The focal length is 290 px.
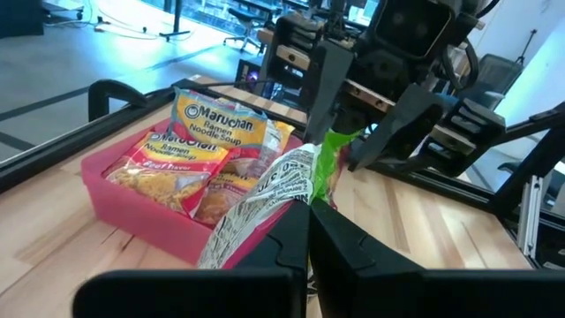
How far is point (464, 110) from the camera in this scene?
0.20 m

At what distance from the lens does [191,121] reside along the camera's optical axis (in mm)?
355

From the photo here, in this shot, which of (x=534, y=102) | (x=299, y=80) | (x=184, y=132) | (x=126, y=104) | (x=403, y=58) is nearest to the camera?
(x=403, y=58)

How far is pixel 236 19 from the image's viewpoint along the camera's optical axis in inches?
168.89

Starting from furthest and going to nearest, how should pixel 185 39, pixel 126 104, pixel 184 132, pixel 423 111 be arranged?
pixel 185 39 → pixel 126 104 → pixel 184 132 → pixel 423 111

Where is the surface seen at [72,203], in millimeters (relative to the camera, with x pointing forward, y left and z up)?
(318, 238, -47)

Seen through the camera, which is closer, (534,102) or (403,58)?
(403,58)

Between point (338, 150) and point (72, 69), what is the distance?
10.049ft

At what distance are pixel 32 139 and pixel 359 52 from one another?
6.707ft

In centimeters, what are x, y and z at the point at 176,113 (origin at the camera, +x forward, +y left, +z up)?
(35.8, 13.6, 6.0)

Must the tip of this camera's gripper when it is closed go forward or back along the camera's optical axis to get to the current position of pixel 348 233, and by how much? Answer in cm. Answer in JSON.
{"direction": "back", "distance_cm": 3.5}

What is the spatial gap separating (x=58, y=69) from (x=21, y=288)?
285.2 centimetres

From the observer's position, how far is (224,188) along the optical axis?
1.083 feet

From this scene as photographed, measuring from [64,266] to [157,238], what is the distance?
0.264ft

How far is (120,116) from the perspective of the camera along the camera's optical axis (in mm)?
474

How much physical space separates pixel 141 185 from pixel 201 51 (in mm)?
4060

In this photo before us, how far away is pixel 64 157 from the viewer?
37.0cm

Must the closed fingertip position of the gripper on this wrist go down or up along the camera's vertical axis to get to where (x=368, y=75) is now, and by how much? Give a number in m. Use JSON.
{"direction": "up", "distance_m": 0.086}

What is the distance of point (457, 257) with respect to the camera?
0.44 metres

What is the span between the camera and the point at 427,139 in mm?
229

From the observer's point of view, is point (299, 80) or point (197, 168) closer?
point (299, 80)

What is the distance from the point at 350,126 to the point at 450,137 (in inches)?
2.99

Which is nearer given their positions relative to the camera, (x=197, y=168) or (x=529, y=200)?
(x=197, y=168)

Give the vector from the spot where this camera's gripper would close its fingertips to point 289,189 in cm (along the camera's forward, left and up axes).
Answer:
(0.4, 0.8, 0.8)

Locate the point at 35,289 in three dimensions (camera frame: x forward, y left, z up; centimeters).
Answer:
(23.8, 20.9, -10.7)

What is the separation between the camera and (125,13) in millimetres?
3982

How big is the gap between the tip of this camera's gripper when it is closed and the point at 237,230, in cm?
3.3
